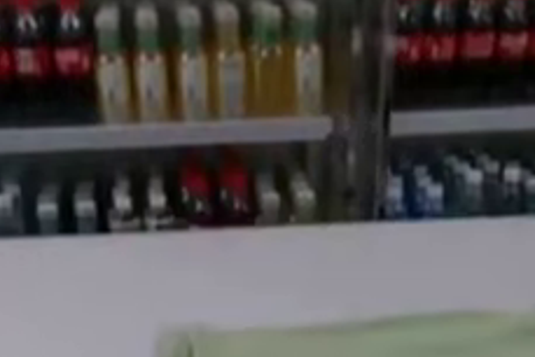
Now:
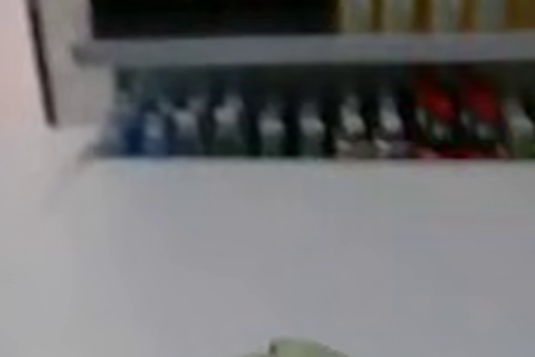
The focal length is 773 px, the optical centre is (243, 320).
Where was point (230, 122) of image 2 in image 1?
[7, 206]
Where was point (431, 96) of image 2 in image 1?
[191, 176]
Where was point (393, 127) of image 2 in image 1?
[159, 204]
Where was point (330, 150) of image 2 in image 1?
[104, 227]
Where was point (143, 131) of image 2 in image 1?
out of view
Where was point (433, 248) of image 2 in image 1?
[117, 301]
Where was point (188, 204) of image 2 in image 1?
out of view
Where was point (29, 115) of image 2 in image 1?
out of view
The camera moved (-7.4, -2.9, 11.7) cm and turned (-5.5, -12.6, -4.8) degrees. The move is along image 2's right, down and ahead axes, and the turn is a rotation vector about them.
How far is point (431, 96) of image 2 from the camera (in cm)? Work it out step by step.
In image 1: (191, 176)
Lens distortion: small
With the camera's turn undone = (191, 176) rotated by (5.5, 12.6, 4.8) degrees = (379, 99)
Shift in x = 379 - 431 = -52 px
Pixels from centre = 379 - 243 = 136 px
Depth = (focal length * move right - pixels from centre * move ahead) / shift = (773 * (-7.4) - 136 * 11.7) / (-52) = (-5720.2 - 1591.2) / (-52) = -7311.4 / (-52) = 140.6 cm
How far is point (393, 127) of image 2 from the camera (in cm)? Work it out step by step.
In image 1: (159, 204)
Lens distortion: small
With the camera's turn undone = (159, 204) rotated by (5.5, 12.6, 4.8) degrees = (343, 127)
Shift in x = 343 - 393 = -50 px
Pixels from centre = 343 - 243 = 100 px
Depth = (focal length * move right - pixels from centre * move ahead) / shift = (773 * (-7.4) - 100 * 11.7) / (-50) = (-5720.2 - 1170) / (-50) = -6890.2 / (-50) = 137.8 cm
